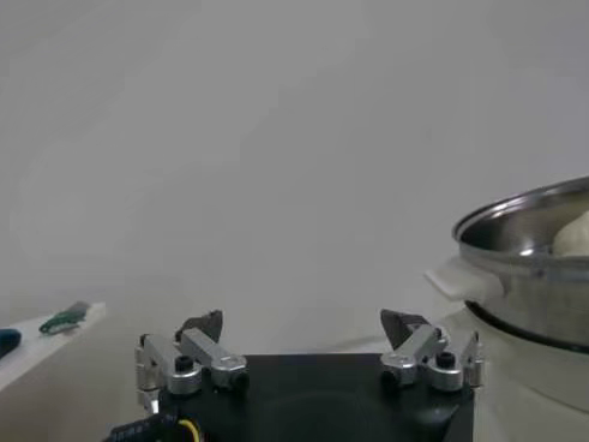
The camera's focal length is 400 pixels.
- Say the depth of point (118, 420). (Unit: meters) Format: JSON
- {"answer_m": 0.737}
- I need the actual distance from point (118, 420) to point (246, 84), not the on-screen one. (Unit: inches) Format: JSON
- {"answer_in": 26.2}
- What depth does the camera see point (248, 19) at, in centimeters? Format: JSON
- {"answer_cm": 61.8}
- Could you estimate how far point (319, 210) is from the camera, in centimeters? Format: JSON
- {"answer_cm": 66.8}
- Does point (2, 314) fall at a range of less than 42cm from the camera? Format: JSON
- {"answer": false}
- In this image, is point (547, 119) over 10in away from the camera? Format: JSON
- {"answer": true}
